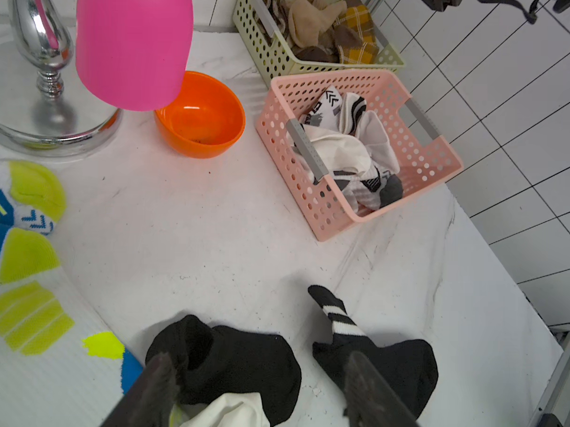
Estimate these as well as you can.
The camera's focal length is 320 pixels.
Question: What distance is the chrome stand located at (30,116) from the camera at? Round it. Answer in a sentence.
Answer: It's roughly 29 cm from the lens.

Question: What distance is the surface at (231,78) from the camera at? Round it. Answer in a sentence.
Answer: It's roughly 49 cm from the lens.

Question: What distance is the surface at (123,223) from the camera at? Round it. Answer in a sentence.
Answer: It's roughly 31 cm from the lens.

